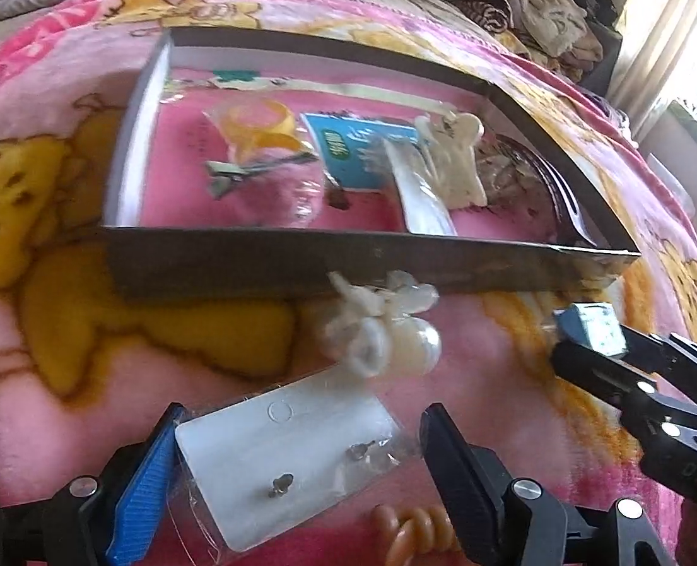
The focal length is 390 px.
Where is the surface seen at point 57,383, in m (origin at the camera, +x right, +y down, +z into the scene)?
(-0.100, 0.033, 0.103)

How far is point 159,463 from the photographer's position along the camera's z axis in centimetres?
8.2

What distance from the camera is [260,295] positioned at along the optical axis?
0.146m

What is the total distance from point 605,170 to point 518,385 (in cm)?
42.6

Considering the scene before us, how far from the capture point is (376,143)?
0.670ft

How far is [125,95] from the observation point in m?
0.206

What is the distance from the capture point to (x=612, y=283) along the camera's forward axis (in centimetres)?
25.3

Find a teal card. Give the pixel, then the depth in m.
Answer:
(358, 149), 0.227 m

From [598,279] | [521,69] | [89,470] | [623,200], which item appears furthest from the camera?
[521,69]

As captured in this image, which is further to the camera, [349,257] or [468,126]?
[468,126]

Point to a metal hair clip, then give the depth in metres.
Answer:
(254, 171), 0.139 metres

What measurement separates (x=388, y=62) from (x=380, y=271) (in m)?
0.245

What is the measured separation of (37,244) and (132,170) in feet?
0.175

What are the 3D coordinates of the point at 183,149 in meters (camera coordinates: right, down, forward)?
(-0.087, -0.074, 0.188)

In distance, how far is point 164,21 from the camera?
33.1cm

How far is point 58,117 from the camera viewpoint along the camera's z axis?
0.182m

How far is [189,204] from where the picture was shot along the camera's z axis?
0.165 meters

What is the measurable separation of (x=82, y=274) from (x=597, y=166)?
1.781 ft

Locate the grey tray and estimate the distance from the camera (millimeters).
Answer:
[368,269], 146 millimeters

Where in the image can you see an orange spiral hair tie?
(409, 544)

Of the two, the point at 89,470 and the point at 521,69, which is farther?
the point at 521,69
